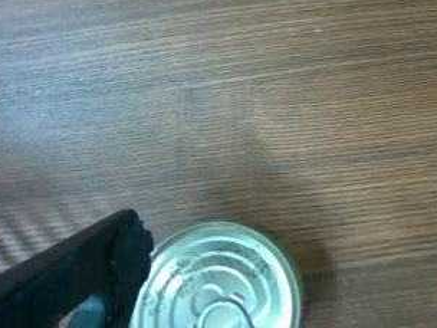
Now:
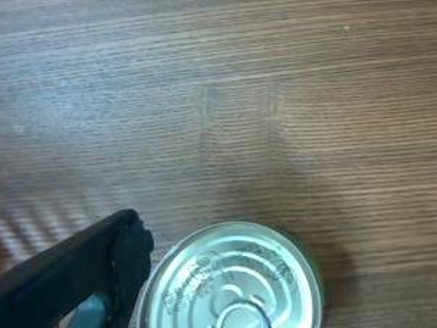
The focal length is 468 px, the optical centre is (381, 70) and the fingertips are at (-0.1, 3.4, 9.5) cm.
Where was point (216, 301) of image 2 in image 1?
[197, 300]
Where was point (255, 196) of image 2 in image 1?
[232, 197]
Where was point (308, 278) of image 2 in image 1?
[287, 274]
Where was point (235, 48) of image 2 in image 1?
[211, 52]
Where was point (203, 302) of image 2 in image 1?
[184, 302]
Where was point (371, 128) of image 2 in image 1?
[346, 127]
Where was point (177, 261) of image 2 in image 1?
[158, 262]
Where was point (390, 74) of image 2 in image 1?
[363, 74]
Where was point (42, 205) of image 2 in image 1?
[19, 214]
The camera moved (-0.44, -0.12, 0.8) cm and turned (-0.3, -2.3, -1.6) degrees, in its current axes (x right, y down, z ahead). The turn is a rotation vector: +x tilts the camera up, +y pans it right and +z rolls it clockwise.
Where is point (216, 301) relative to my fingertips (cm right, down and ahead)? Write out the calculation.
In image 1: (197, 300)
Lens distortion: small
Corrected for the turn = (197, 300) rotated by (0.3, 2.3, 1.6) degrees = (213, 289)
Parallax in y = 289 - 301 = -12 px
Pixels from centre = 289 - 70 = 219 px
Depth = (focal length × move down - pixels from centre × move ahead) / parallax = (468 × (-0.12) - 219 × 0.8) / (-12) = (-56.16 - 175.2) / (-12) = -231.36 / (-12) = 19.3 cm
Right of the camera = (x - centre x) × depth / focal length = (216 - 381) × 19.3 / 468 = -6.8 cm
Down from the camera = (y - centre y) × depth / focal length = (301 - 70) × 19.3 / 468 = 9.5 cm
Offset = (right, down, depth) - fingertips = (-6.8, 9.5, 19.3) - (-0.1, 3.4, 9.5) = (-6.7, 6.1, 9.8) cm
Is that point where the fingertips would close? no
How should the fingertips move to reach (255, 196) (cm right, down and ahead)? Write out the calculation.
In image 1: (232, 197)
Lens distortion: small
Corrected for the turn = (232, 197) rotated by (0.3, 2.3, 1.6) degrees = (249, 189)
Parallax in y = 189 - 196 = -7 px, too small to triangulate
Depth ≈ 23.9 cm
Right of the camera = (x - centre x) × depth / focal length = (255 - 381) × 23.9 / 468 = -6.4 cm
Down from the camera = (y - centre y) × depth / focal length = (196 - 70) × 23.9 / 468 = 6.4 cm
Offset = (right, down, depth) - fingertips = (-6.4, 6.4, 23.9) - (-0.1, 3.4, 9.5) = (-6.3, 3.0, 14.4) cm
Is that point where the fingertips would close? no
